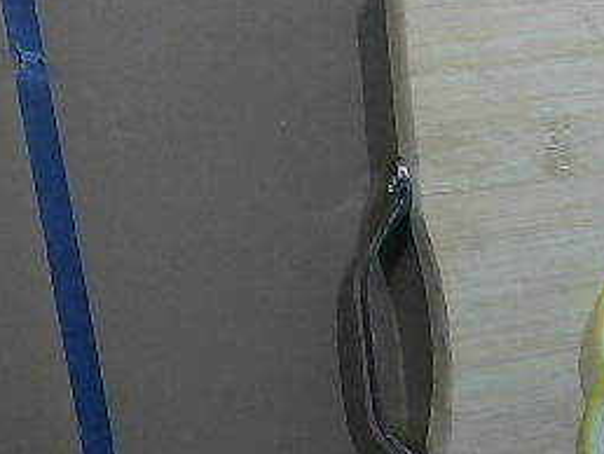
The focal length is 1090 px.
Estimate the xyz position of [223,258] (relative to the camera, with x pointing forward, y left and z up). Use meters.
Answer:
(0.357, 0.026, -0.010)

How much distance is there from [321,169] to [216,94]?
0.043 m

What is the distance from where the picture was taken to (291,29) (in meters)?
0.350

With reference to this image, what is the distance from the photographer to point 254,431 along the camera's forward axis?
368 mm

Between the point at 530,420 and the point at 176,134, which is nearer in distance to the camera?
the point at 176,134

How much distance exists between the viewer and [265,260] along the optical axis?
1.180 feet

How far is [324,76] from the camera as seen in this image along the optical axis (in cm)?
35.4

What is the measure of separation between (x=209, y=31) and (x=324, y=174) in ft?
0.197

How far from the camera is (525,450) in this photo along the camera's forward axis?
37.3 cm

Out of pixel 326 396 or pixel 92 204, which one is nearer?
pixel 92 204

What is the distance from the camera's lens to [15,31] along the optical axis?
0.334m

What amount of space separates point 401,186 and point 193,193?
6.7cm

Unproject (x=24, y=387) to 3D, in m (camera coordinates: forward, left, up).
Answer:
(0.352, 0.088, -0.051)

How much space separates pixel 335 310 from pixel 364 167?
1.91 inches

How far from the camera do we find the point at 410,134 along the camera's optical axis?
34.9cm

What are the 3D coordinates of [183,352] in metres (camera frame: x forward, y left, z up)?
(0.360, 0.039, -0.041)

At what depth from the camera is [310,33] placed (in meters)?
0.351

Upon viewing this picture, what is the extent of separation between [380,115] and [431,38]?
0.104 feet

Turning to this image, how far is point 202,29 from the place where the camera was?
13.56 inches

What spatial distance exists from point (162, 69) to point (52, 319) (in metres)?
0.087

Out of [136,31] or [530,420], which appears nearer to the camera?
[136,31]
